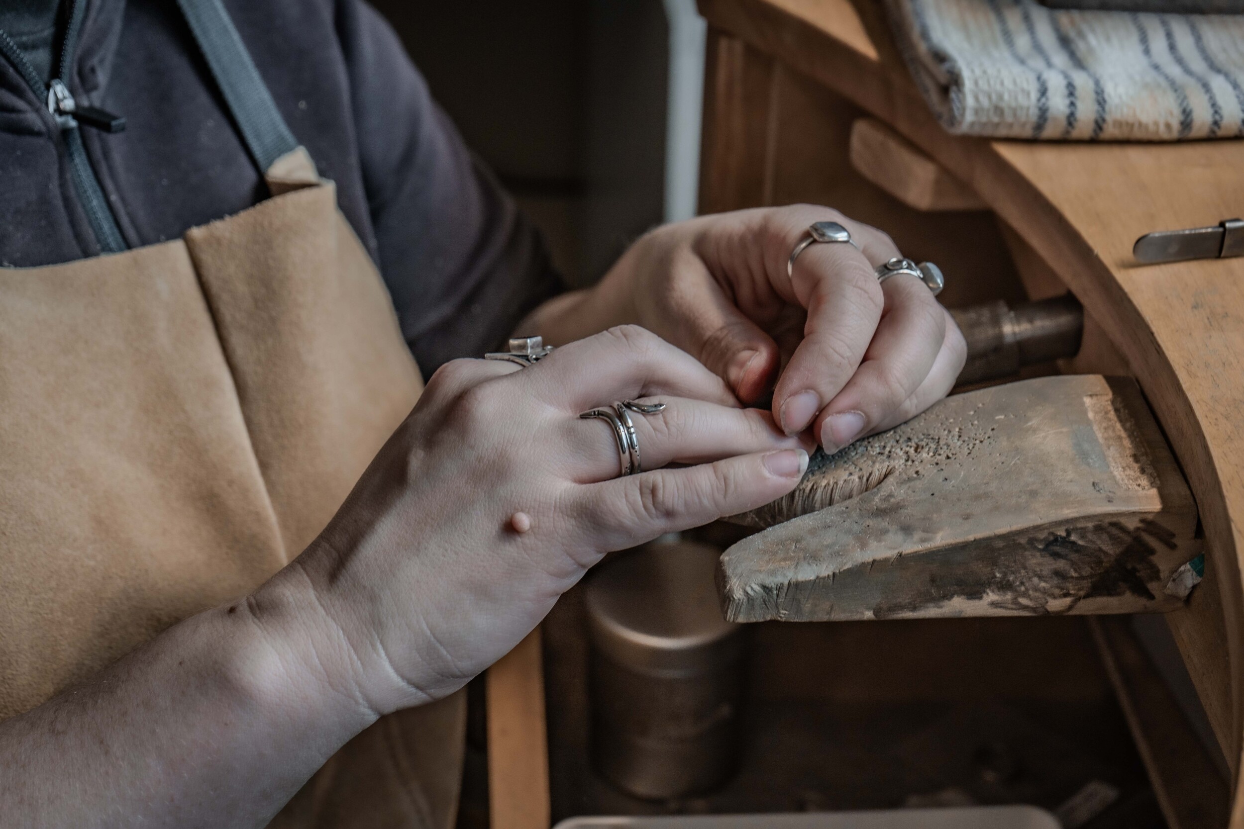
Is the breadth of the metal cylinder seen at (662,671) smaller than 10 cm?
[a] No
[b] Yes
b
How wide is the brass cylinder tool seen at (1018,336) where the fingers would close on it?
2.0 cm
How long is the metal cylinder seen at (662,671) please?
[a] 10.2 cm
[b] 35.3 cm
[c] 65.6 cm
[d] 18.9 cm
a
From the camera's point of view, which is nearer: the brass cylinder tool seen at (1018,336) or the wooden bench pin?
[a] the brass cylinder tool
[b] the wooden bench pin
b
